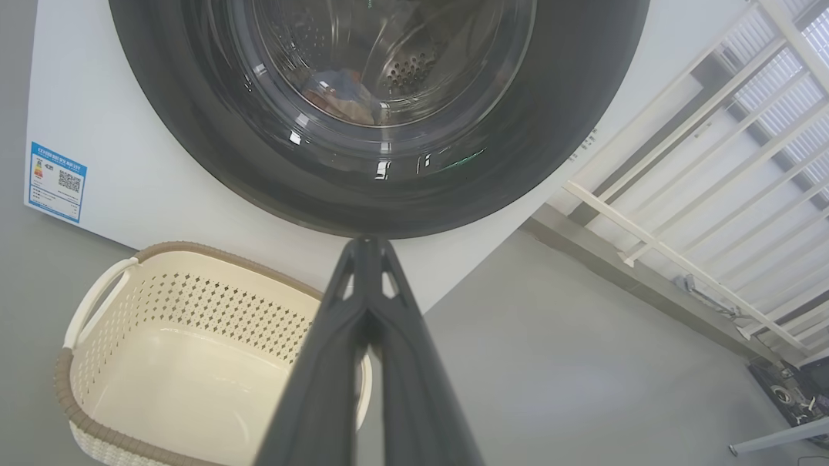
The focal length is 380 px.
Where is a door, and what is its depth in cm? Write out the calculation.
Location: (194, 105)
Edges: (135, 75), (625, 75)
Apparent span = 625 - 135 = 490 px
True span ≈ 47.6 cm
Distance = focal length * true span / apparent span = 380 * 47.6 / 490 = 36.9 cm
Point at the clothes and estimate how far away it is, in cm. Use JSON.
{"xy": [340, 96], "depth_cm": 41.7}
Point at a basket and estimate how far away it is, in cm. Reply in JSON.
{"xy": [194, 251], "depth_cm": 46.6}
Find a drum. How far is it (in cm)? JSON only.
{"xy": [410, 68], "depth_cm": 39.7}
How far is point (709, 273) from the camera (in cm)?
193.4
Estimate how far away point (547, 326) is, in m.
1.100
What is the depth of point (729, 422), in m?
1.347
